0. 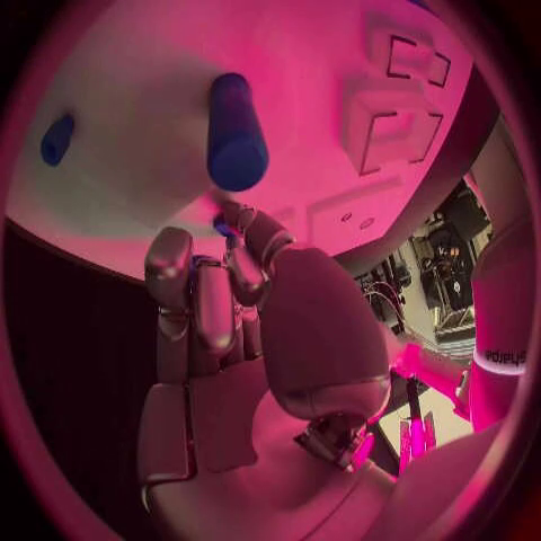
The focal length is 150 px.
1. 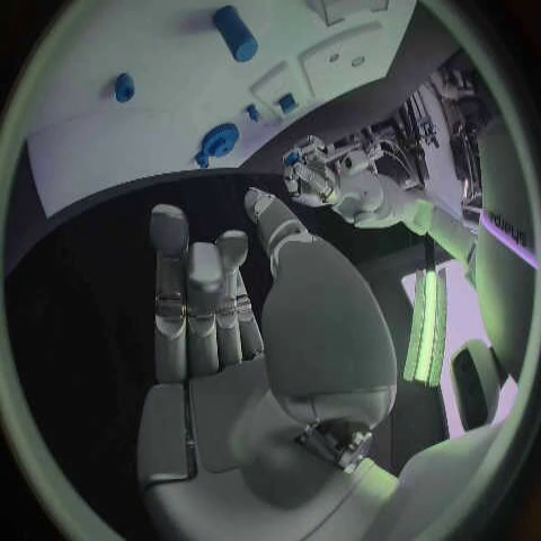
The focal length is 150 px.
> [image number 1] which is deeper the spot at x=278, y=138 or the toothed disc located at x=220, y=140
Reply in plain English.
Checking the spot at x=278, y=138 against the toothed disc located at x=220, y=140, the farther from the camera turns out to be the spot at x=278, y=138.
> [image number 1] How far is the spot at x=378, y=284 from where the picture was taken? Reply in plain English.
The depth of the spot at x=378, y=284 is 95 inches.
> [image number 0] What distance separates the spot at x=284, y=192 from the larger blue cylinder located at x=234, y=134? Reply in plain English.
The larger blue cylinder located at x=234, y=134 lies at a distance from the spot at x=284, y=192 of about 4 inches.
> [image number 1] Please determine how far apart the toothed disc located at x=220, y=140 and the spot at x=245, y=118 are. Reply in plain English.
The Euclidean distance from the toothed disc located at x=220, y=140 to the spot at x=245, y=118 measures 2 inches.
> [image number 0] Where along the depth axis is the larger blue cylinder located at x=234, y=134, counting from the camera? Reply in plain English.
The camera depth at the larger blue cylinder located at x=234, y=134 is 1 inch.
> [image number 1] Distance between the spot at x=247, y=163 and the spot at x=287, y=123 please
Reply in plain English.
The actual distance between the spot at x=247, y=163 and the spot at x=287, y=123 is close to 6 inches.
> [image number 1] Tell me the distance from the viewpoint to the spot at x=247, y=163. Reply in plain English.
The camera depth at the spot at x=247, y=163 is 15 inches.
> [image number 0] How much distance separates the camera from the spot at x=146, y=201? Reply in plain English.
The distance from the camera to the spot at x=146, y=201 comes out to 3 inches.
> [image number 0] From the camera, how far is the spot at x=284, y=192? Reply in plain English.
Relative to the camera, the spot at x=284, y=192 sits at a depth of 5 inches.
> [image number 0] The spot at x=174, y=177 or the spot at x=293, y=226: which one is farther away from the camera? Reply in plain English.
Of the two, the spot at x=174, y=177 and the spot at x=293, y=226, the farther is the spot at x=293, y=226.
